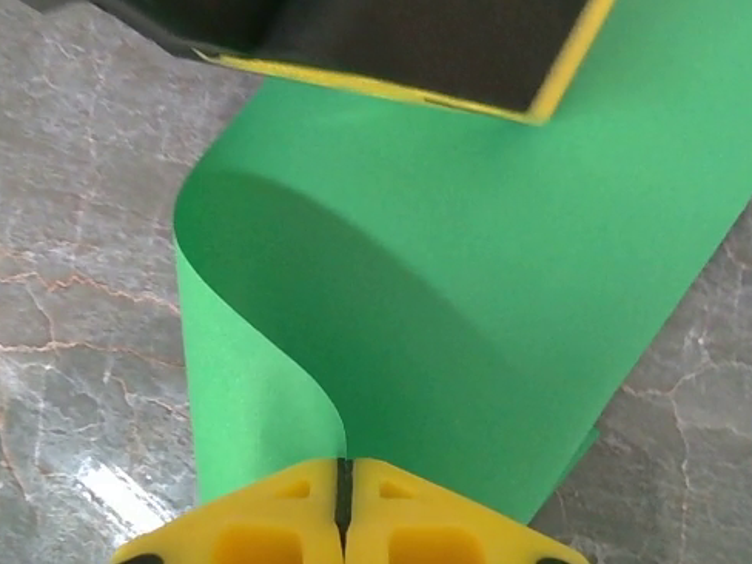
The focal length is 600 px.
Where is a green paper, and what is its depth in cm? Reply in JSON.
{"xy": [452, 271], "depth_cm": 12.0}
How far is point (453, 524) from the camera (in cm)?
7.1
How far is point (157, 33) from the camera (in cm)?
6.2
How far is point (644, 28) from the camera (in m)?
0.115
